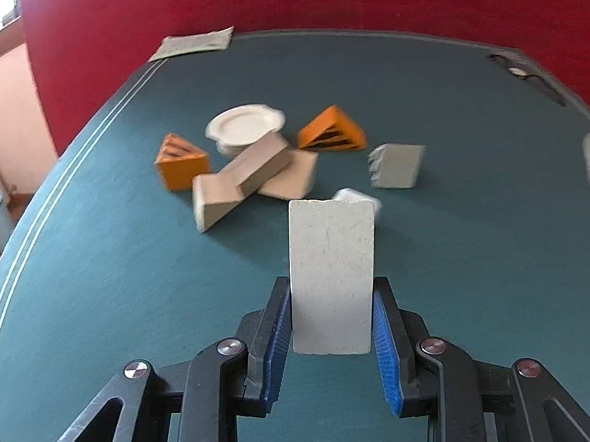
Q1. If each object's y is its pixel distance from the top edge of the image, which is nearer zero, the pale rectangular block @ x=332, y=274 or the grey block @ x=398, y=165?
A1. the grey block

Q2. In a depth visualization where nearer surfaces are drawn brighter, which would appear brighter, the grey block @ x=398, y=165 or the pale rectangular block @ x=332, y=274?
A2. the pale rectangular block

